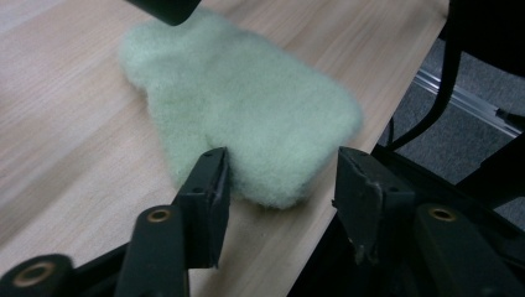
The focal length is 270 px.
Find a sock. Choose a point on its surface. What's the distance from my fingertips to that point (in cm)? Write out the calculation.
Where the fingertips would meet: pixel (285, 166), depth ~ 11.4 cm
Sock: pixel (240, 105), depth ~ 9.9 cm
Forward = object depth - fingertip depth = 9.9 - 11.4 = -1.5 cm
Right of the fingertips ~ -1.8 cm
Down from the fingertips ~ -2.3 cm
Total distance = sqrt(forward**2 + right**2 + down**2) = sqrt((-1.5)**2 + (-1.8)**2 + (-2.3)**2) = 3.3 cm
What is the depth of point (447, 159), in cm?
79.3
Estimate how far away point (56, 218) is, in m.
0.11
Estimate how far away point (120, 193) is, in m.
0.11
